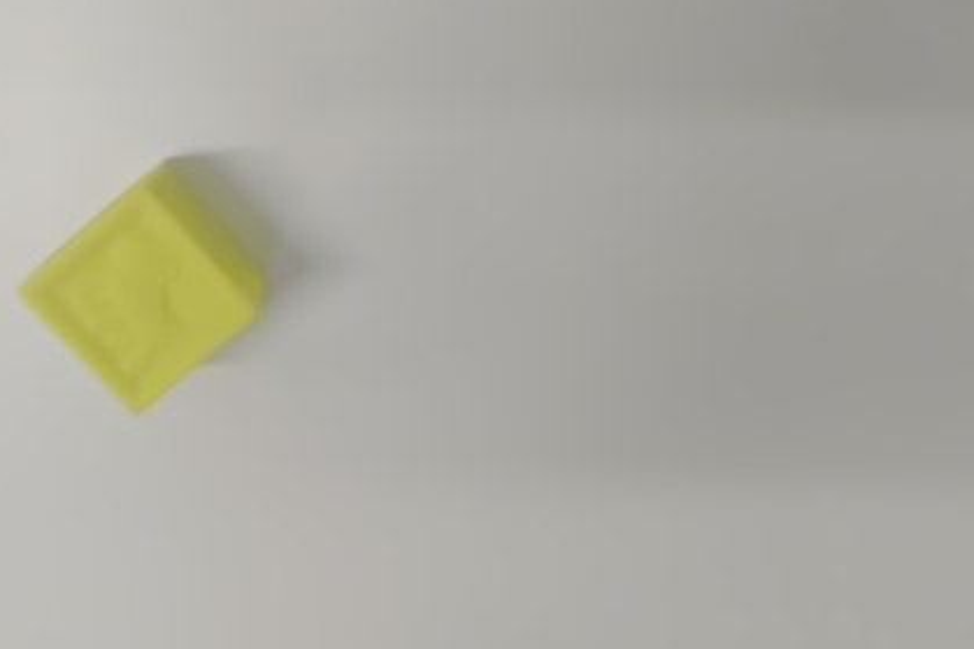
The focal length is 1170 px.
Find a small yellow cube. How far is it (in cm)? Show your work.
Position in the image: (145, 284)
Edge pixels: (74, 351), (221, 229)
Size in pixels = √((221 − 74)² + (351 − 229)²) = 191 px
True size ≈ 6.3 cm
Depth = focal length × true size / size in pixels = 1170 × 6.3 / 191 = 38.6 cm
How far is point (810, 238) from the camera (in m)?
0.421
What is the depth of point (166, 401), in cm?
42.9
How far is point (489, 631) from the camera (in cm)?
46.6
